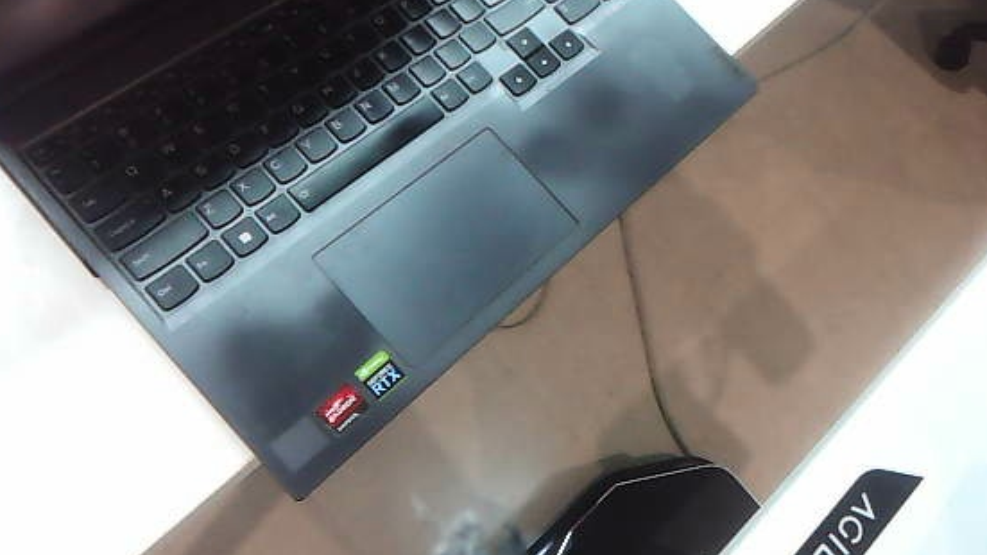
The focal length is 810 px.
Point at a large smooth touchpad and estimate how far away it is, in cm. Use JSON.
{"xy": [457, 237], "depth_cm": 42.6}
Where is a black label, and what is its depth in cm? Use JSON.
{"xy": [839, 541], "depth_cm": 43.5}
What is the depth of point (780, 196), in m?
1.42
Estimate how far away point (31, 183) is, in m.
0.38
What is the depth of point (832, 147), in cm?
148.3
